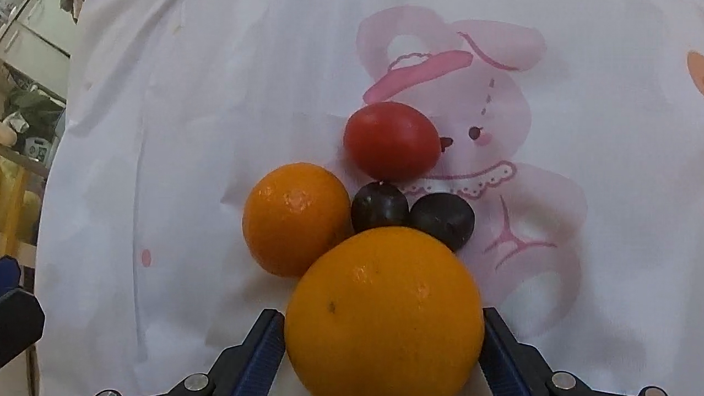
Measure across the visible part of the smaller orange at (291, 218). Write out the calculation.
Actual size: about 4.1 cm
Endpoints: (250, 252), (339, 180)
Size in the image = sqrt((339 - 250)^2 + (252 - 180)^2) = 114 px
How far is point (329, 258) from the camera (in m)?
0.101
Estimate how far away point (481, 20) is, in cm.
13.5
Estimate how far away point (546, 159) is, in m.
0.114
